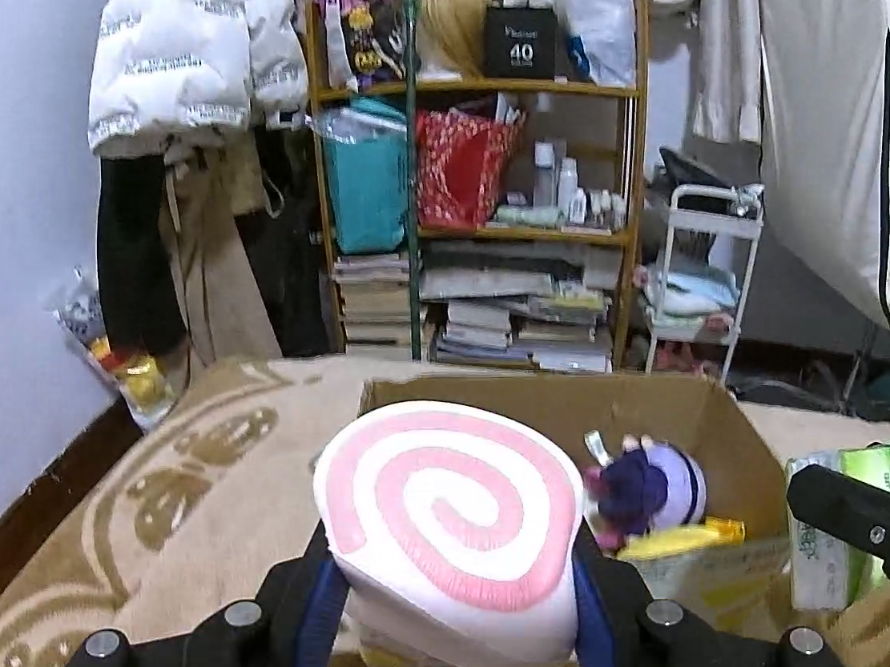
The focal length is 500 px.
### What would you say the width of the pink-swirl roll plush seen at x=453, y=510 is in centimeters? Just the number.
5.2

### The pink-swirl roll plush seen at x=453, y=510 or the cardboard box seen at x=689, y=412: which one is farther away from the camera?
cardboard box

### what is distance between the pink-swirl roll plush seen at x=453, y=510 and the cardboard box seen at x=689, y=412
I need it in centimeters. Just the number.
28.2

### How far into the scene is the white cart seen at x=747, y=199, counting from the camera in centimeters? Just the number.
74.7

